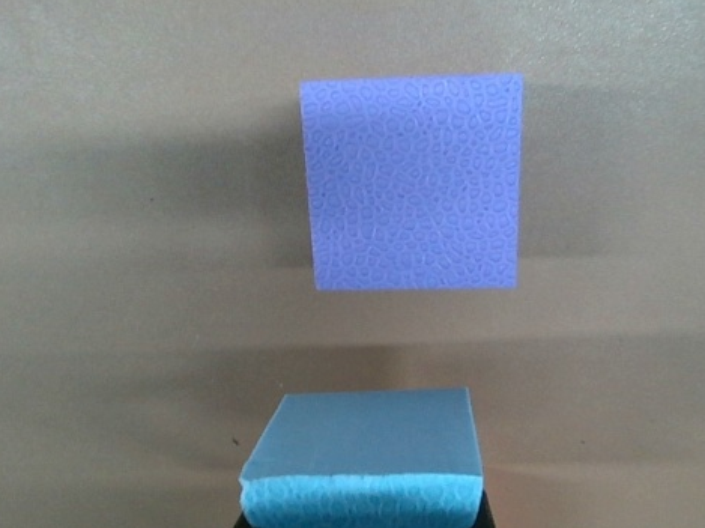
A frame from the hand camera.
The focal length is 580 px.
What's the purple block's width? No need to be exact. approximately 60 mm
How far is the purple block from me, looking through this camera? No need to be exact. approximately 163 mm
